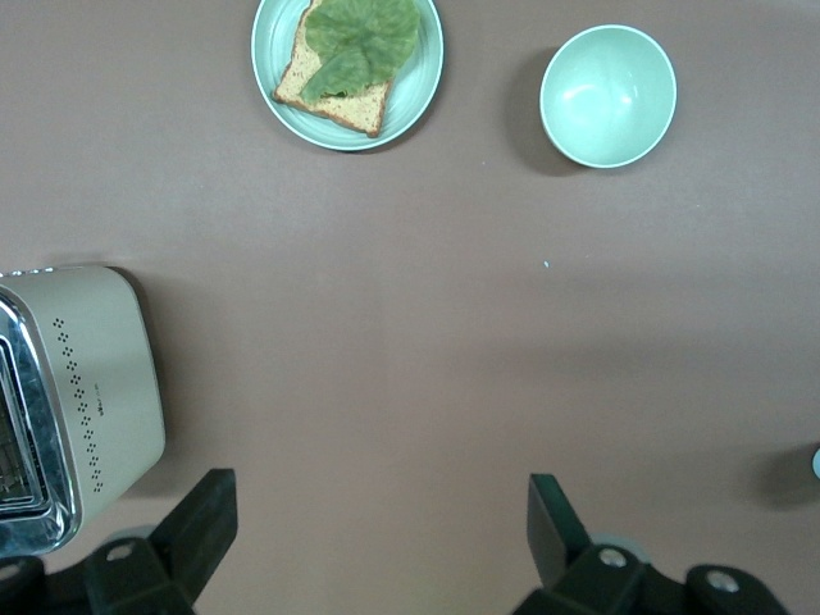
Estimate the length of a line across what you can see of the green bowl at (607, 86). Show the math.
Physical span ≈ 13.4 cm
Edges: (541, 96), (675, 96)
Span in pixels = 675 - 541 = 134 px
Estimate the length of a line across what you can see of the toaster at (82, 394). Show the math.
Physical span ≈ 25.6 cm
Edges: (82, 267), (82, 525)
Span in pixels = 525 - 267 = 258 px
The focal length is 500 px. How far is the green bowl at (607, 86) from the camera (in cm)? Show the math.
Distance = focal length × physical span / span in pixels = 500 × 13.4 / 134 = 50.0 cm
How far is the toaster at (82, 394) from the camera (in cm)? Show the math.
Distance = focal length × physical span / span in pixels = 500 × 25.6 / 258 = 49.6 cm
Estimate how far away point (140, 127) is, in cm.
54.5
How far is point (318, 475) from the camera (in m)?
0.614
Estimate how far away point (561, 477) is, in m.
0.613
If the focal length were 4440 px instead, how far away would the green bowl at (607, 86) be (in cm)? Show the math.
Distance = focal length × physical span / span in pixels = 4440 × 13.4 / 134 = 444.0 cm
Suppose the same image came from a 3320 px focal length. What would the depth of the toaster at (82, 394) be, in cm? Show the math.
Distance = focal length × physical span / span in pixels = 3320 × 25.6 / 258 = 329.4 cm
